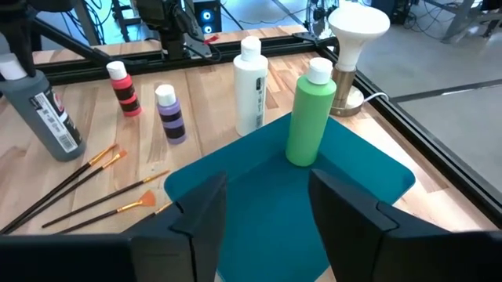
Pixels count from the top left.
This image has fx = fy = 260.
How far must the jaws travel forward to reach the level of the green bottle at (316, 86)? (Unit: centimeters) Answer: 21.6 cm.
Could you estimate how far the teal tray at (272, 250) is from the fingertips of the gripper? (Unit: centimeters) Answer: 23.1 cm.
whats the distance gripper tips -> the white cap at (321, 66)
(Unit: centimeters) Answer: 22.7 cm.
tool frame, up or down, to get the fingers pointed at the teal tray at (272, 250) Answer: Down.
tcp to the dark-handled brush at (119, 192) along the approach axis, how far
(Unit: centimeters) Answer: 21.2 cm.
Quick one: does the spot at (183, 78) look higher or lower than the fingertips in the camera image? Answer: Higher.
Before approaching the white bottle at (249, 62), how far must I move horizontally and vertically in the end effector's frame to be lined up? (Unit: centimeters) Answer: Left: 1.1 cm, up: 3.0 cm.
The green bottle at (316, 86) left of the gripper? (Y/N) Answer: N.
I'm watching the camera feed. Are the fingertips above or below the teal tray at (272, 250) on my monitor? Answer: Above.
